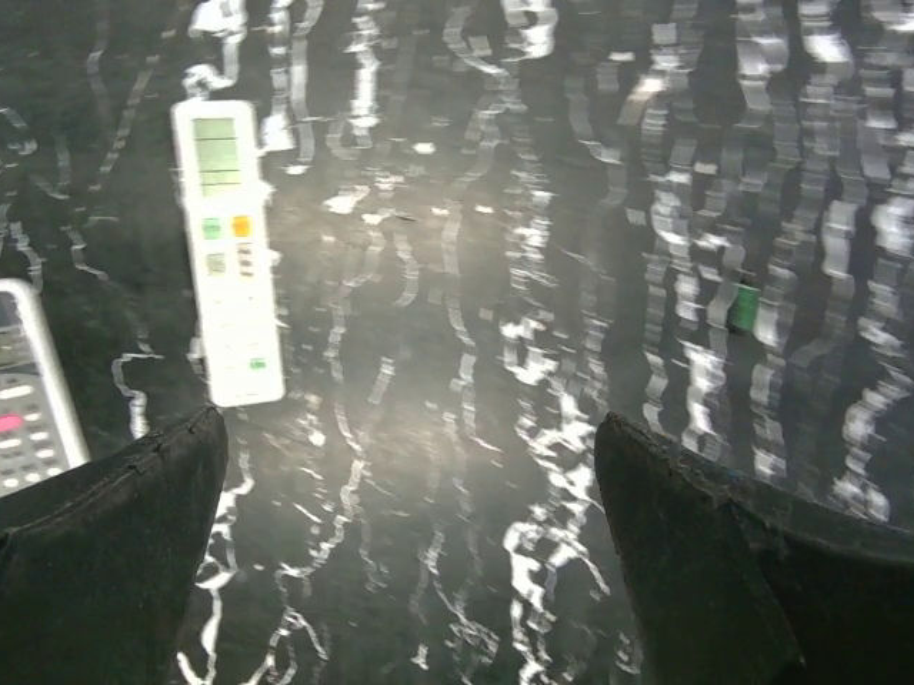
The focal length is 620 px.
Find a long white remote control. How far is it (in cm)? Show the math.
Location: (213, 122)
Edges: (212, 101), (251, 404)
Apparent size = √((251 - 212)² + (404 - 101)²) = 305 px
Real size ≈ 14.9 cm
Depth = focal length × real size / apparent size = 620 × 14.9 / 305 = 30.3 cm
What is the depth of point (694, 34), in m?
0.378
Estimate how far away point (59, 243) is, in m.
0.299
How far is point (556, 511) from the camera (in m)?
0.403
